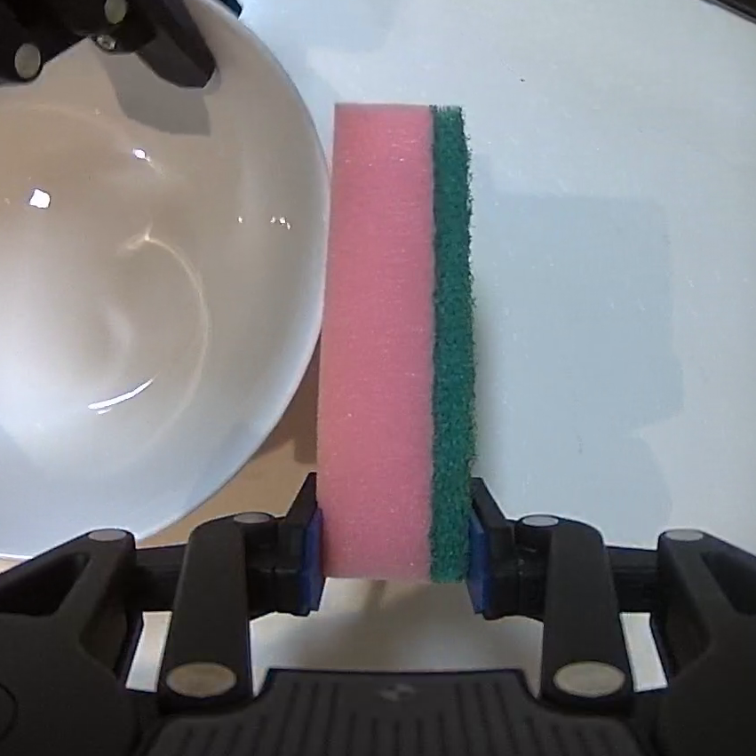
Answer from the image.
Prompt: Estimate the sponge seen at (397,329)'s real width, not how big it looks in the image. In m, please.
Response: 0.028 metres

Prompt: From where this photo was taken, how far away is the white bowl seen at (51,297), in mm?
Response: 188 millimetres

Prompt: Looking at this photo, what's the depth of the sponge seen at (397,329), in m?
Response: 0.122 metres

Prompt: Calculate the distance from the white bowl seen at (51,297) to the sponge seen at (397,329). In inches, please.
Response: 5.0 inches

